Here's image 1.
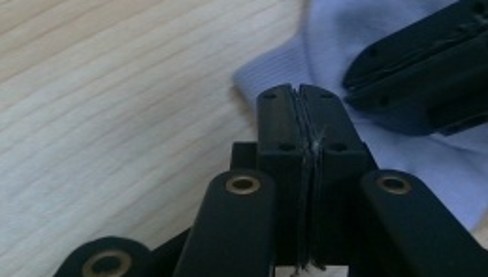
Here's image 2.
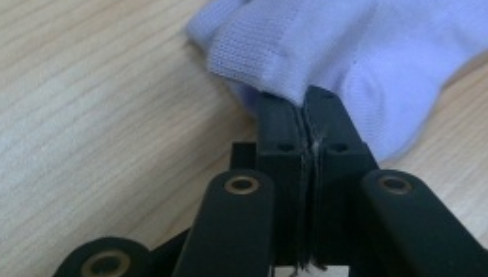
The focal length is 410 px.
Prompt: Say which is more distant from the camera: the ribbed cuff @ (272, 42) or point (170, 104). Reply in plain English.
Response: Point (170, 104) lies farther out.

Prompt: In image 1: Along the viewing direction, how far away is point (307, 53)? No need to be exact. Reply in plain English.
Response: Estimated at 0.12 m.

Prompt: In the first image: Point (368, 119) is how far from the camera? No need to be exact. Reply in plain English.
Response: Roughly 0.10 m.

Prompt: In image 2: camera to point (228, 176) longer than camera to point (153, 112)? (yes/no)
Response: no

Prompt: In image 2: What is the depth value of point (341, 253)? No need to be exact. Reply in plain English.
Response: Depth: 0.08 m.

